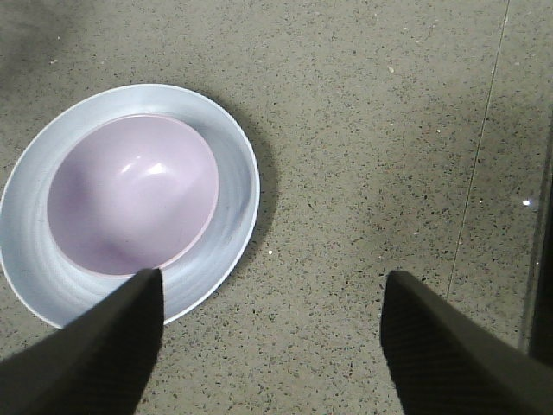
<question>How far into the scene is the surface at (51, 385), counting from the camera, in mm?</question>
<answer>Estimated at 64mm.</answer>
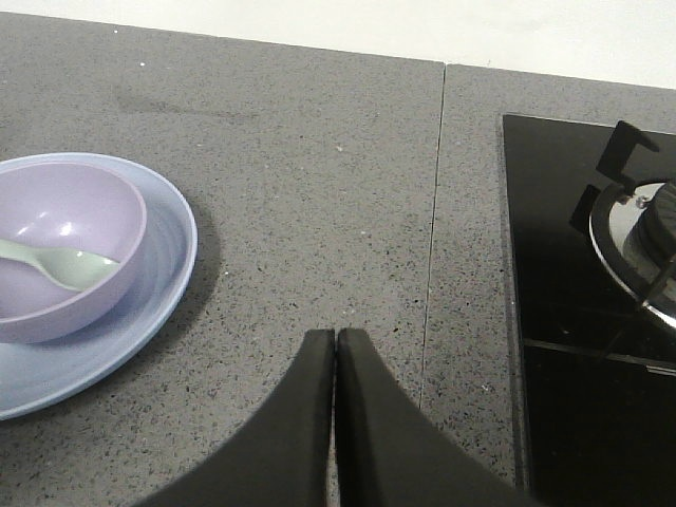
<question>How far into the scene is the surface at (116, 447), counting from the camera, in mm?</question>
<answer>Estimated at 289mm.</answer>
